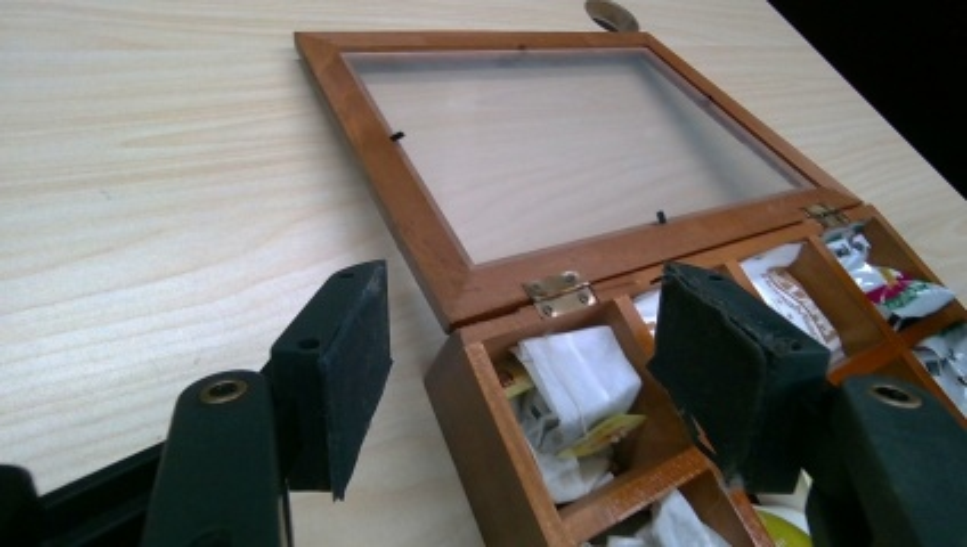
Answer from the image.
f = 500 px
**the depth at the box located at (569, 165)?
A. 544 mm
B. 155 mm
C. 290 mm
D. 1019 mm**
C

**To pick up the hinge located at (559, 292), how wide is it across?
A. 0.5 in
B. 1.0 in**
A

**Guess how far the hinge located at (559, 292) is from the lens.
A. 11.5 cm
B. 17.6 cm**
B

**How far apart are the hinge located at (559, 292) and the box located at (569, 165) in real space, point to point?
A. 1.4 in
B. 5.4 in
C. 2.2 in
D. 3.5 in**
B

